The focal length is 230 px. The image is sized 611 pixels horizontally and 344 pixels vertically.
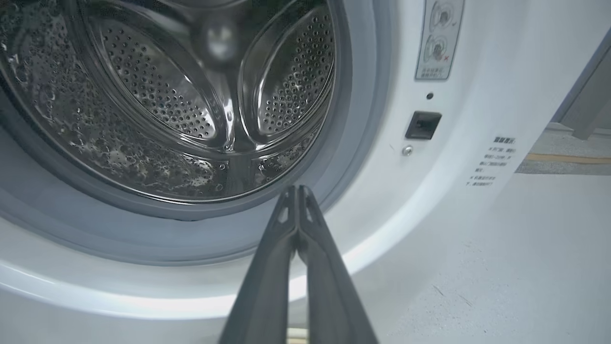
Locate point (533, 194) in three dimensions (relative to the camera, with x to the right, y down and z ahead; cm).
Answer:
(100.4, 11.7, 100.0)

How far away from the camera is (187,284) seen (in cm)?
27.1

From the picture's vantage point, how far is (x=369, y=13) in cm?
12.8

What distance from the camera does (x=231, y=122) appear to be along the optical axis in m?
0.55

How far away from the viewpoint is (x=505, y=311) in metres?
0.57

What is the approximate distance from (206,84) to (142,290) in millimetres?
387

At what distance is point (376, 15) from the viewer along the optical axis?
5.08 inches

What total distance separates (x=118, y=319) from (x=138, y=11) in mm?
475

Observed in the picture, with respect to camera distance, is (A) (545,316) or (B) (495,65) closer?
(B) (495,65)

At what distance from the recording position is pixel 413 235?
0.23 metres

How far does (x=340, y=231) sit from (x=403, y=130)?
123 millimetres

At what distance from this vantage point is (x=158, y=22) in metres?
0.41

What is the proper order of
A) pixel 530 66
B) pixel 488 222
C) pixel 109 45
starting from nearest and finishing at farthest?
pixel 530 66
pixel 109 45
pixel 488 222

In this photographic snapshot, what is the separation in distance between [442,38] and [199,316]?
14.38 inches

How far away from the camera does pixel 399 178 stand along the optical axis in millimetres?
212

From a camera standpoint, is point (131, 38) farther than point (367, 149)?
Yes

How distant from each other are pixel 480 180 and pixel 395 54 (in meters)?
0.14

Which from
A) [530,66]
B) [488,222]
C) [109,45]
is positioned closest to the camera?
[530,66]

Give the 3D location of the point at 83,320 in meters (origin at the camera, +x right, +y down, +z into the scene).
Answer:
(-0.260, 0.178, 0.257)

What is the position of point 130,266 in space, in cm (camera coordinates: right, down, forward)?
(-18.4, 10.3, 23.9)

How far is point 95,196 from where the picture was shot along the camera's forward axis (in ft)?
0.77

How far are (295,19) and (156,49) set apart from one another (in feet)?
0.88
